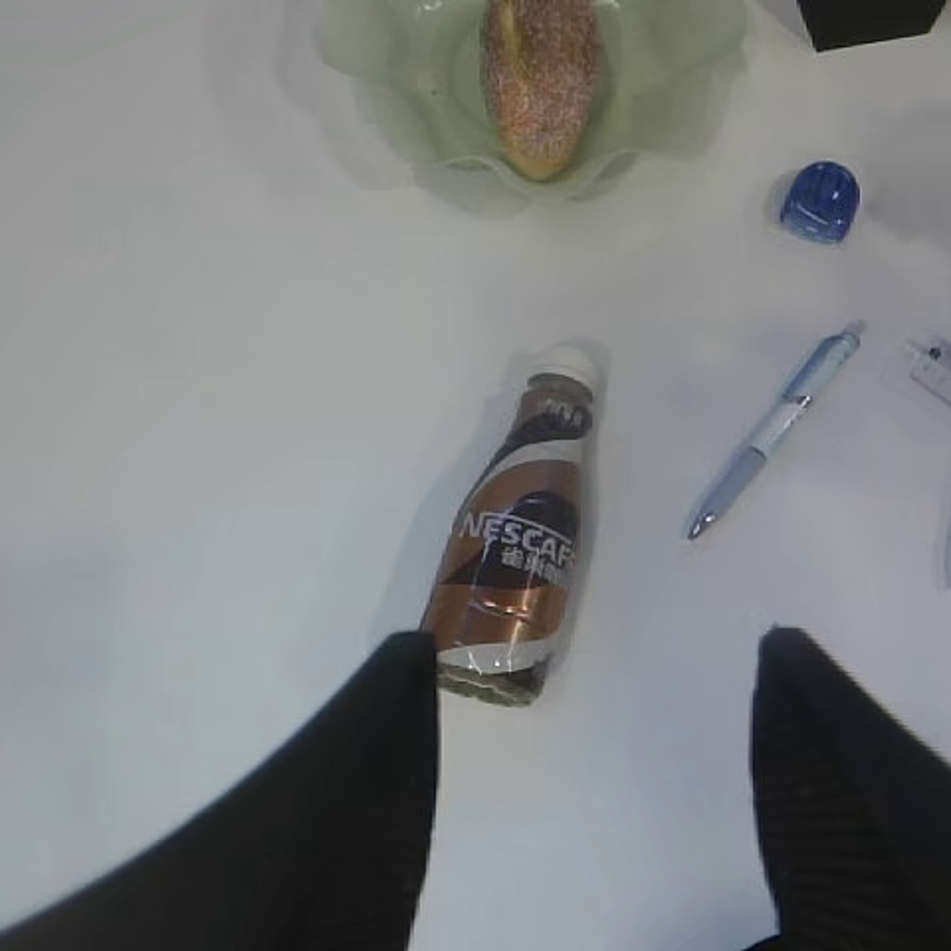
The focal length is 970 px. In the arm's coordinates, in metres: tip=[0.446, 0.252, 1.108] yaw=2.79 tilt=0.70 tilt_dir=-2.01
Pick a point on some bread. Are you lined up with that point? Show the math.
Bread: pixel (539, 44)
Spot straight below the gripper: (533, 754)
Error right in the picture: about -0.005 m
Error up in the picture: about 0.332 m
Picture right, in the arm's axes = (cos(yaw), sin(yaw)) = (cos(2.79), sin(2.79)) = (-0.939, 0.344)
Picture up, in the arm's axes = (-sin(yaw), cos(yaw)) = (-0.344, -0.939)
Move = error right * picture right + error up * picture up = -0.005 * (-0.939, 0.344) + 0.332 * (-0.344, -0.939) = (-0.110, -0.313) m
Target = tip + move = (0.446, 0.252) + (-0.110, -0.313) = (0.336, -0.061) m
Length of the move = sqrt((-0.110)^2 + (-0.313)^2) = 0.332 m
Lined up (within 0.02 m)? 0.332 >= 0.02, so no
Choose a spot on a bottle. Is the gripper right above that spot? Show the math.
Bottle: pixel (504, 579)
Spot straight below the gripper: (533, 754)
Error right in the picture: about -0.014 m
Error up in the picture: about 0.067 m
Picture right, in the arm's axes = (cos(yaw), sin(yaw)) = (cos(2.79), sin(2.79)) = (-0.939, 0.344)
Picture up, in the arm's axes = (-sin(yaw), cos(yaw)) = (-0.344, -0.939)
Move = error right * picture right + error up * picture up = -0.014 * (-0.939, 0.344) + 0.067 * (-0.344, -0.939) = (-0.010, -0.068) m
Target = tip + move = (0.446, 0.252) + (-0.010, -0.068) = (0.436, 0.184) m
Length of the move = sqrt((-0.010)^2 + (-0.068)^2) = 0.069 m
Lined up (within 0.02 m)? 0.069 >= 0.02, so no
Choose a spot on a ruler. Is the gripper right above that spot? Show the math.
Ruler: pixel (944, 371)
Spot straight below the gripper: (533, 754)
Error right in the picture: about 0.208 m
Error up in the picture: about 0.189 m
Picture right, in the arm's axes = (cos(yaw), sin(yaw)) = (cos(2.79), sin(2.79)) = (-0.939, 0.344)
Picture up, in the arm's axes = (-sin(yaw), cos(yaw)) = (-0.344, -0.939)
Move = error right * picture right + error up * picture up = 0.208 * (-0.939, 0.344) + 0.189 * (-0.344, -0.939) = (-0.260, -0.106) m
Target = tip + move = (0.446, 0.252) + (-0.260, -0.106) = (0.186, 0.146) m
Length of the move = sqrt((-0.260)^2 + (-0.106)^2) = 0.281 m
Lined up (within 0.02 m)? 0.281 >= 0.02, so no
